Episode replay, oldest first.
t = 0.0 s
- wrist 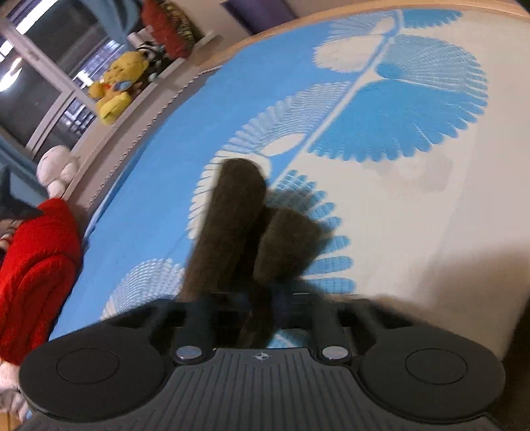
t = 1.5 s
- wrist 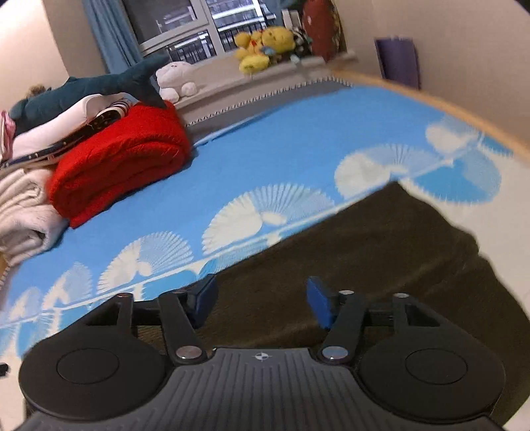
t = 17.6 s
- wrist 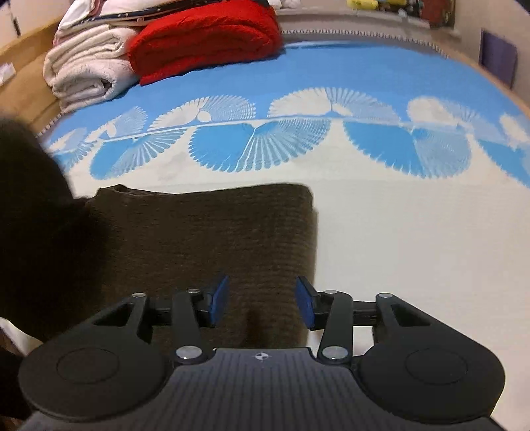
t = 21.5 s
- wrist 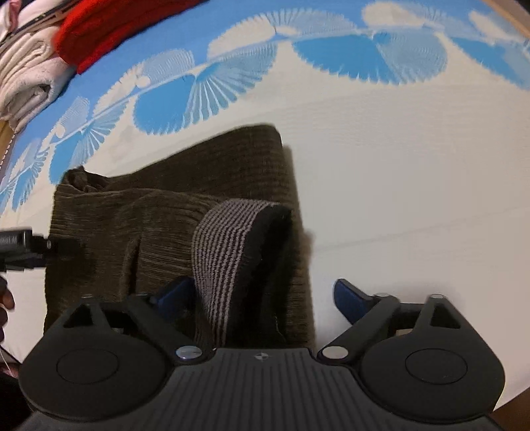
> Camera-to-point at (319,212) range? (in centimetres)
22.9cm
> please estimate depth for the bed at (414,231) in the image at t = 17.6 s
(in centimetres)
27.3cm
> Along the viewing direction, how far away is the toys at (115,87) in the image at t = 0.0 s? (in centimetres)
86.2cm
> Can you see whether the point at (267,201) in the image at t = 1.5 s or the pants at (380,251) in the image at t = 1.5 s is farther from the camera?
the point at (267,201) in the image at t = 1.5 s
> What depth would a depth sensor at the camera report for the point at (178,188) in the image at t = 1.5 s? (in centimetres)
70.9cm
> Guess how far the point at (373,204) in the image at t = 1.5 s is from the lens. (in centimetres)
40.8cm
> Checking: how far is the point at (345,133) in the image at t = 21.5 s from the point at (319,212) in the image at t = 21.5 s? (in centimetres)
9.6cm
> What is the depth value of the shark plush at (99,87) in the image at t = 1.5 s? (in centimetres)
69.1cm
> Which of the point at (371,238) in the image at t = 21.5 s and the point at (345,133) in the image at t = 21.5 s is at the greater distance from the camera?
the point at (345,133) in the image at t = 21.5 s
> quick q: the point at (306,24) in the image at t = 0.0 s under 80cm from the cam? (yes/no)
yes
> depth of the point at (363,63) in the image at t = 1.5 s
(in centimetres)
106.7cm
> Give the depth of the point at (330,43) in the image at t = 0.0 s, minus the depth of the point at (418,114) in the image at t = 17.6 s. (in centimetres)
-7.6cm
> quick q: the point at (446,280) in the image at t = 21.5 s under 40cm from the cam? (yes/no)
yes
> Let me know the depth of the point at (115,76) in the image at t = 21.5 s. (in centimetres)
47.7cm
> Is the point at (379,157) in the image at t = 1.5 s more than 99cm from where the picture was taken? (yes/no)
no
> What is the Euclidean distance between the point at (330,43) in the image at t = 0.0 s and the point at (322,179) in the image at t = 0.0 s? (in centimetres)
32.1cm
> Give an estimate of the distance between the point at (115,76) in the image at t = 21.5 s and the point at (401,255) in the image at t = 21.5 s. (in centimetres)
70.2cm
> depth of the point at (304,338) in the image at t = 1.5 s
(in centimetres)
29.0cm
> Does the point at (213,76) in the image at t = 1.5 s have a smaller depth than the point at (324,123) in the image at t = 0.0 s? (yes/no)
no
